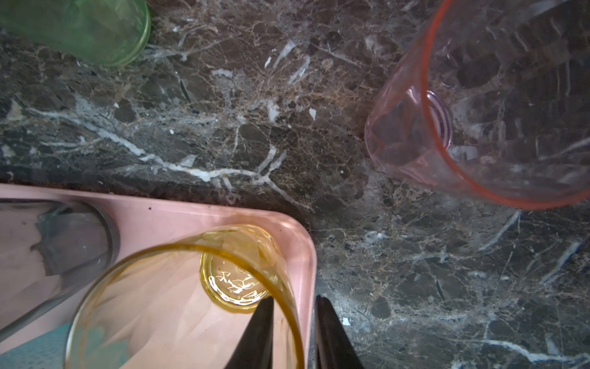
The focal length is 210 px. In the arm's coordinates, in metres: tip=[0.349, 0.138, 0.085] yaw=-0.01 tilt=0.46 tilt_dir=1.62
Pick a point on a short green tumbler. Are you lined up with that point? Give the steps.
Short green tumbler: pixel (97, 29)
Spot straight below the gripper: (289, 309)
Error right in the image ≈ -0.116 m
Error up in the image ≈ 0.142 m
Image right, in the arm's axes = (cos(yaw), sin(yaw)) = (cos(-0.01), sin(-0.01)) = (1.000, -0.010)
Image up, in the arm's axes = (-sin(yaw), cos(yaw)) = (0.010, 1.000)
Move = error right × image right + error up × image up = -0.116 × (1.000, -0.010) + 0.142 × (0.010, 1.000) = (-0.115, 0.143) m
Target = tip + move = (0.349, 0.138) + (-0.115, 0.143) = (0.234, 0.281) m
Distance to move = √((-0.115)² + 0.143²) = 0.184 m
Lined up (within 0.02 m)? 0.184 ≥ 0.02, so no
